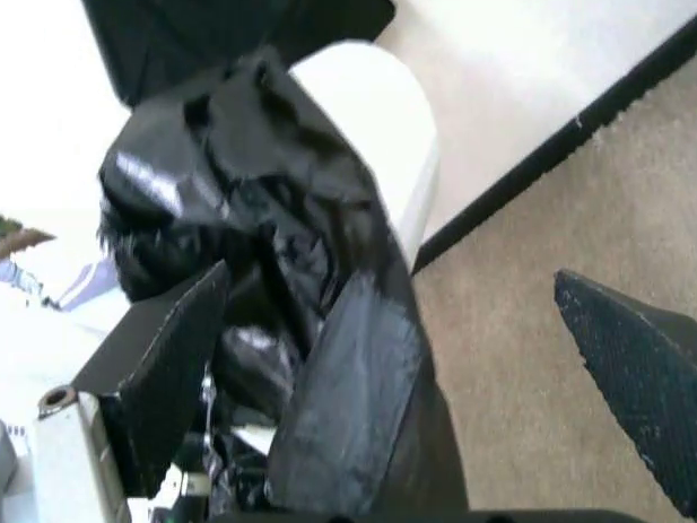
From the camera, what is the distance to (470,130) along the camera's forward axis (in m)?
0.636

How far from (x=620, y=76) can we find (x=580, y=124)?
75 millimetres

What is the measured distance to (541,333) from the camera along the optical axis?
0.633 metres

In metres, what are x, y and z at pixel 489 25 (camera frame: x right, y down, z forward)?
(0.200, -0.251, 0.519)

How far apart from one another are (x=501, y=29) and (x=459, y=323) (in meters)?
0.424

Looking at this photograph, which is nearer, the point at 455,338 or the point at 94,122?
the point at 94,122

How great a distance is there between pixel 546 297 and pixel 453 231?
0.225 metres

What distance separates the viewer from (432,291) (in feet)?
2.784

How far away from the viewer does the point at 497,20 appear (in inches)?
20.32

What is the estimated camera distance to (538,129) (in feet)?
2.109

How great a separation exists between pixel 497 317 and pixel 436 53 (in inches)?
15.20

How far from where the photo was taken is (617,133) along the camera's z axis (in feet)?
2.038

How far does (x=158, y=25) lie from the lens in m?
0.449

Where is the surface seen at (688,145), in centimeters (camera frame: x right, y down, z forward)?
(50.6, -12.9, 54.2)

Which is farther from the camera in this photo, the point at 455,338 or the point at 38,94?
the point at 455,338

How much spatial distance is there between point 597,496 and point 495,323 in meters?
0.260

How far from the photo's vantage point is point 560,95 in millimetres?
599

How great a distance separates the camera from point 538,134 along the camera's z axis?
0.651 meters

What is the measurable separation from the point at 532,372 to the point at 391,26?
479 millimetres

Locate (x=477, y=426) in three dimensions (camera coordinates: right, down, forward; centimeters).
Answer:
(23.8, 22.9, 67.5)

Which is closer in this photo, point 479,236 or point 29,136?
point 29,136
